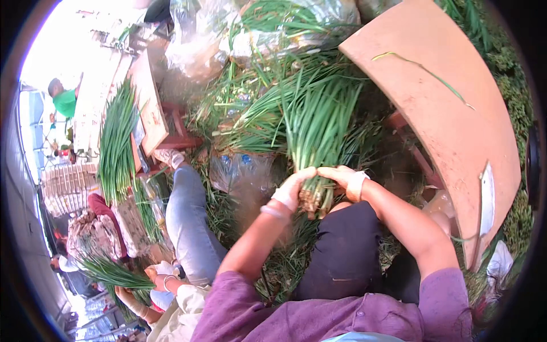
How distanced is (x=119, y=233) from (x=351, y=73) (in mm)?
1772

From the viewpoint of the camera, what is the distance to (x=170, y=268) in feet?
1.70

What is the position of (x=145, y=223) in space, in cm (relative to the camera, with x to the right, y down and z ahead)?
(-83.3, 36.9, 86.5)

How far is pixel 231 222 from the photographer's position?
0.81m

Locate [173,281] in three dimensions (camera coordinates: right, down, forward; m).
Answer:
(-0.342, 0.396, 0.431)

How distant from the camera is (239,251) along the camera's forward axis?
0.33 meters

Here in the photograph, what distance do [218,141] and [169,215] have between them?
12.86 inches

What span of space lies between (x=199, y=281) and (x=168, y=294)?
0.36 meters

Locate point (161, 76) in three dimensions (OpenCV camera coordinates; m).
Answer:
(-0.786, -0.626, 0.926)

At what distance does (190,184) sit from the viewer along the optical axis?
1.765ft

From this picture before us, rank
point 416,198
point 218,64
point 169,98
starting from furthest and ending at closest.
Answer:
point 169,98
point 218,64
point 416,198

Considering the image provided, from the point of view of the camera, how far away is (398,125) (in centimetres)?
45.3

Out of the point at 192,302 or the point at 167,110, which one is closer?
the point at 192,302

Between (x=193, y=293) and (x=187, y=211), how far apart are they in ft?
0.75

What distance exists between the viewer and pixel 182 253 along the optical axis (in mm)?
388

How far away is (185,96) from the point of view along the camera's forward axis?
817 mm

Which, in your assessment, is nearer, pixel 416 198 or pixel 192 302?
pixel 192 302

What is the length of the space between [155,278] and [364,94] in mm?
1024

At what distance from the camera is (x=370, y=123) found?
519 mm

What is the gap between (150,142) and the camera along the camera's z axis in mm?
423

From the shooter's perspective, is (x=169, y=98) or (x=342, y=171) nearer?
(x=342, y=171)

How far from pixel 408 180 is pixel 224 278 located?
27.06 inches

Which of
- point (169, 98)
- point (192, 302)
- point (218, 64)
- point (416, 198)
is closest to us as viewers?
point (192, 302)
